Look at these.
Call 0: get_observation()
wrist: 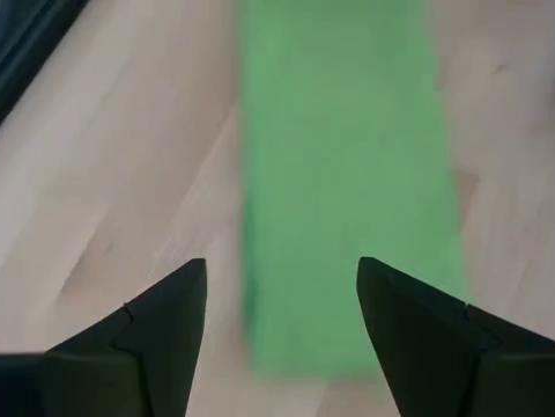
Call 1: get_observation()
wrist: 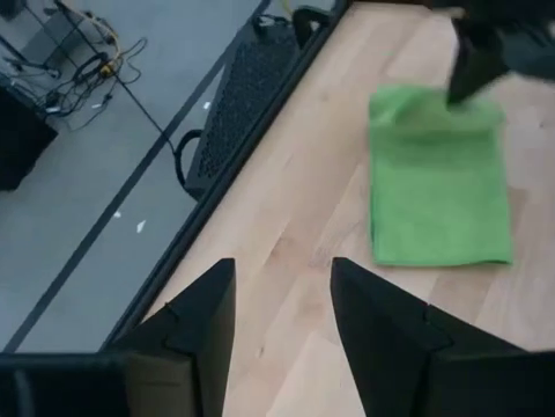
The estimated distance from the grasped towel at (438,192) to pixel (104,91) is 237 cm.
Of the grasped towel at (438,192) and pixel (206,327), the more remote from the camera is the grasped towel at (438,192).
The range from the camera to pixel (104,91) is 231 cm.
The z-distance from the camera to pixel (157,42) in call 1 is 240 cm.
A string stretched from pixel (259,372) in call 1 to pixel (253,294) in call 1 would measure 9 cm.
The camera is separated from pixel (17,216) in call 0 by 26 cm.
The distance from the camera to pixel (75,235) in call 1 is 181 cm.
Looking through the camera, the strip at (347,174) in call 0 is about 28 cm away.
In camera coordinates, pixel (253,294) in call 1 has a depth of 46 cm.
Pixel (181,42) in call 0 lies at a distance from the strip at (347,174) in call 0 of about 17 cm.
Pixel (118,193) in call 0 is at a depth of 26 cm.
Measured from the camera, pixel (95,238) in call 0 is 25 cm away.
